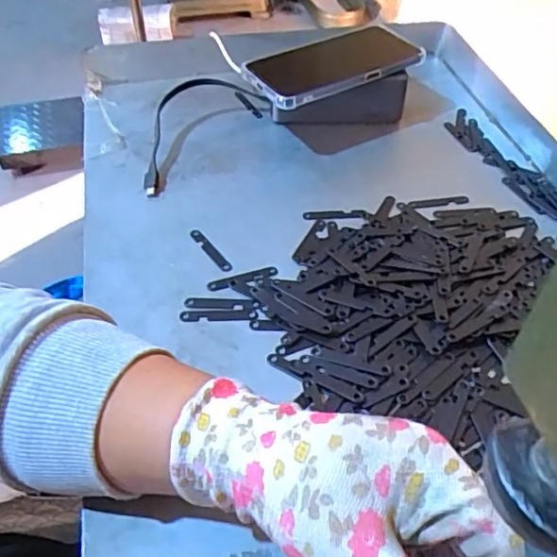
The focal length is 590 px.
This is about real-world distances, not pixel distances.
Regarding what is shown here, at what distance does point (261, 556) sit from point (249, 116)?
421 mm

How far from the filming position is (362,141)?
22.09 inches

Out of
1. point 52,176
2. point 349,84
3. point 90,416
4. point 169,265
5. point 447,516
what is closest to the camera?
point 447,516

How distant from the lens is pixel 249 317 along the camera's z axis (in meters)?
0.401

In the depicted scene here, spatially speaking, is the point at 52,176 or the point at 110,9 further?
the point at 110,9

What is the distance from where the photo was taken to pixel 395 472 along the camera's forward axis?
0.220 m

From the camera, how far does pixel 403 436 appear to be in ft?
0.747

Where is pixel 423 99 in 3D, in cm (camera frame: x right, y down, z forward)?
(15.0, -18.6, 60.9)

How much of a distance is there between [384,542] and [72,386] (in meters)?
0.156

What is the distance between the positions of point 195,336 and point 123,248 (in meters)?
0.103

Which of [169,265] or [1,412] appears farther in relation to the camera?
[169,265]

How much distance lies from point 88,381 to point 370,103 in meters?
0.398

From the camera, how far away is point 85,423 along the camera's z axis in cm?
26.8

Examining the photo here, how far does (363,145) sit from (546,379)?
1.607ft

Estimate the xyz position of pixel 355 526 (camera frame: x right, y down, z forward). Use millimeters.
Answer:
(28, 91, 216)

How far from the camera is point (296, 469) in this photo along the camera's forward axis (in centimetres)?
22.7

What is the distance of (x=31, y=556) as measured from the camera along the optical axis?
461 millimetres

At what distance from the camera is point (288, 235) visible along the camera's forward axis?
1.503 feet

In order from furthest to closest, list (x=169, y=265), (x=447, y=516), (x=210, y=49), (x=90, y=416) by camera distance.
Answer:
(x=210, y=49) → (x=169, y=265) → (x=90, y=416) → (x=447, y=516)

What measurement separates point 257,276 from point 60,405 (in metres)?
0.184

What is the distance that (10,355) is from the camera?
284 millimetres

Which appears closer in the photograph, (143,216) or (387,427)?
(387,427)

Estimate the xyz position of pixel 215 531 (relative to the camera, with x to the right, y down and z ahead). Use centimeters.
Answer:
(-3.2, 13.1, 30.3)
